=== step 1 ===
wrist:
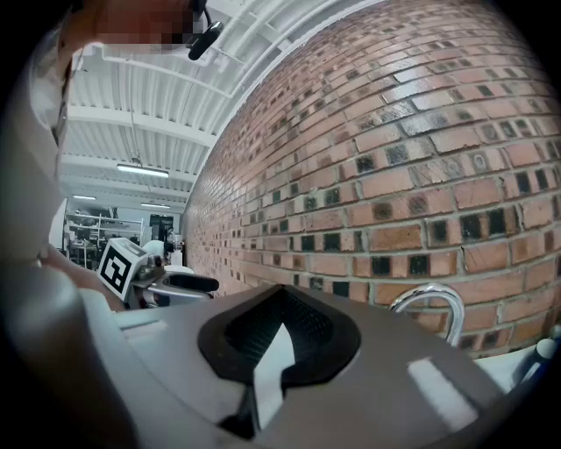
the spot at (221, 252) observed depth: 92.5 cm
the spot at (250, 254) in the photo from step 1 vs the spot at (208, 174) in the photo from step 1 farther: the spot at (208, 174) in the photo from step 1
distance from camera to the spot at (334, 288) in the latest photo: 31.3 cm
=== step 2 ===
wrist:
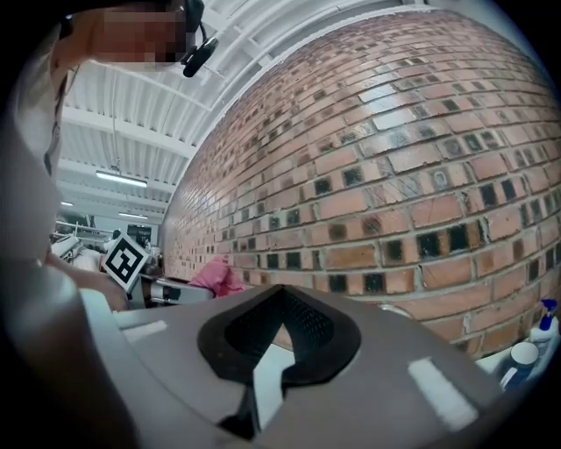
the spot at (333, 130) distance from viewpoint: 32.3 cm
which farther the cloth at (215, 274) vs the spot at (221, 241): the spot at (221, 241)
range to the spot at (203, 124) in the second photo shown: 148.3 cm
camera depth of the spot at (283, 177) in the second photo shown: 41.9 cm
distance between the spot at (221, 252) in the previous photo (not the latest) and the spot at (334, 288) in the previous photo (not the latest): 84.5 cm
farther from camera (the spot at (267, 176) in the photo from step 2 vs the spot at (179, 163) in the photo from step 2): the spot at (179, 163) in the photo from step 2
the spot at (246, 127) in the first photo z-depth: 82.5 cm
